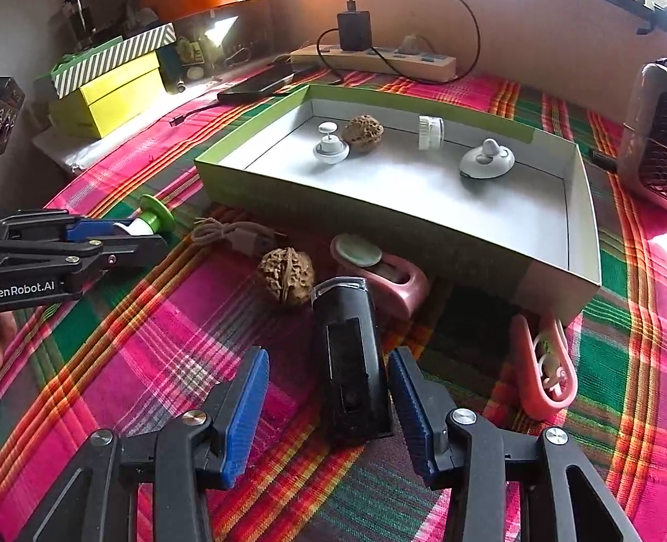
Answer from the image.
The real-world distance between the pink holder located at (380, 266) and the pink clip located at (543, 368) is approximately 3 inches.
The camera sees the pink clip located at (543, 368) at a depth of 4 inches.
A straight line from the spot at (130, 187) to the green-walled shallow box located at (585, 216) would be 14 inches long.
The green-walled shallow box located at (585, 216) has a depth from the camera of 6 inches.
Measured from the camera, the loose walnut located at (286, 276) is 6 inches away.
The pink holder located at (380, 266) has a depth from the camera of 6 inches.
